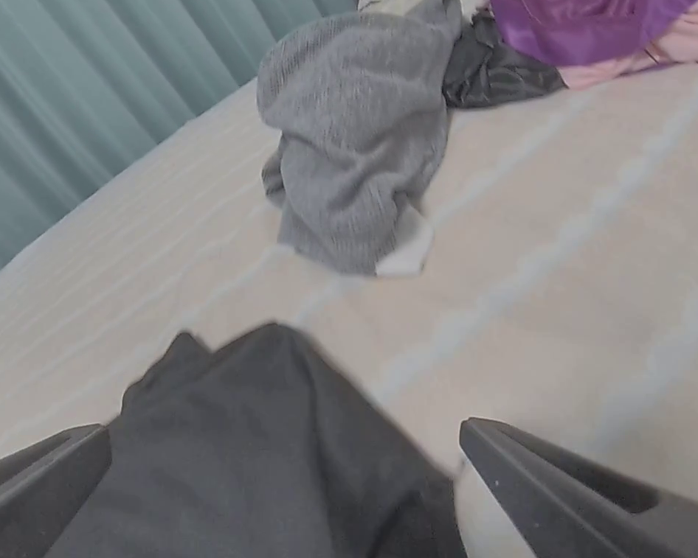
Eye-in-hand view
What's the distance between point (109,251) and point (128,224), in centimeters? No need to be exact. Around 6 centimeters
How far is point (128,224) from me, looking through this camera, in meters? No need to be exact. Around 0.54 meters
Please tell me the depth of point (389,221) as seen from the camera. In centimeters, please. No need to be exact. Around 21 centimeters
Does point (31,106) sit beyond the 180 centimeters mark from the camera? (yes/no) No
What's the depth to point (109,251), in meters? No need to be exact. Around 0.50 meters
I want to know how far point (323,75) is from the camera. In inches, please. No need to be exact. Around 10 inches
